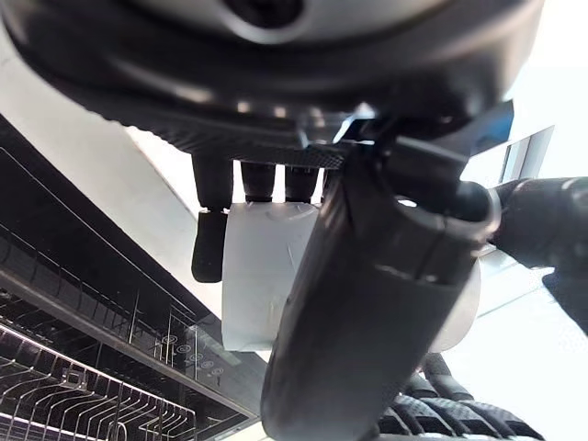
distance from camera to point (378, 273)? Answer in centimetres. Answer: It's about 5.3 cm away.
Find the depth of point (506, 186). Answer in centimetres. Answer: 10.2 cm.
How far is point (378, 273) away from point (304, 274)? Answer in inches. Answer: Looks like 0.8 in.
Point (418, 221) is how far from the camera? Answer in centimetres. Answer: About 4.9 cm.
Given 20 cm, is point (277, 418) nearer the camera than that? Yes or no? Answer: yes
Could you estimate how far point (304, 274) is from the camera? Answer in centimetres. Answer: Its depth is about 6.6 cm.
